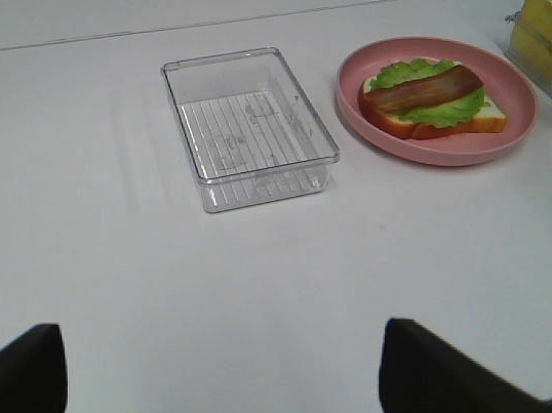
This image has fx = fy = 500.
The width of the sandwich seen at (x=421, y=99) is 13 centimeters.
From one end to the other, the bacon seen at (x=452, y=84) is roughly 12 centimeters.
distance from the bacon seen at (x=452, y=84) to the plate seen at (x=507, y=86) is roughly 8 centimeters
Measured in 3D, the distance from the lettuce seen at (x=460, y=110) to the sandwich seen at (x=421, y=99) is 4 centimeters.
